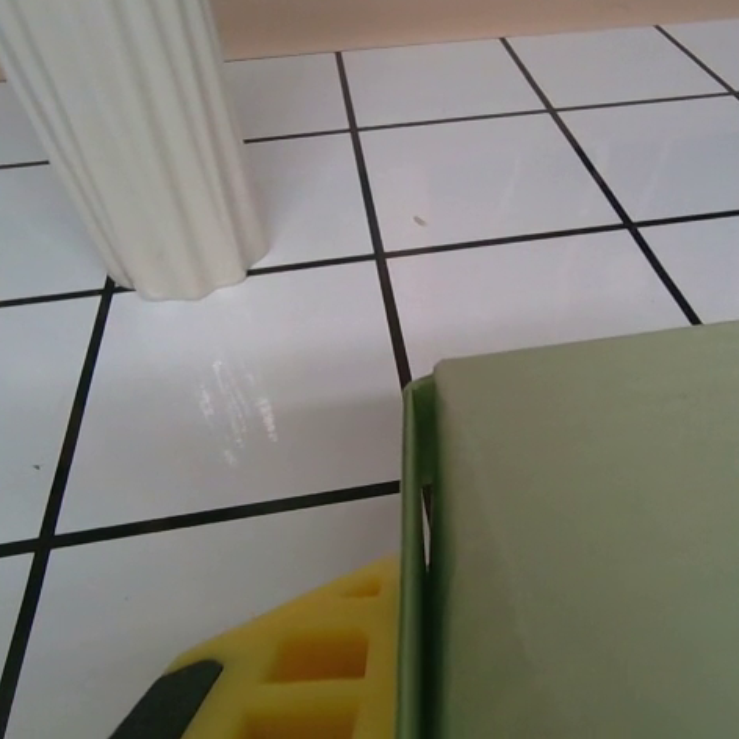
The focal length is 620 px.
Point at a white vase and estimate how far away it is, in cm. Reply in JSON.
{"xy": [111, 68], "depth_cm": 15.8}
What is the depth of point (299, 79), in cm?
34.1
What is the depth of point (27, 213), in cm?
25.7
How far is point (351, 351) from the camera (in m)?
0.201
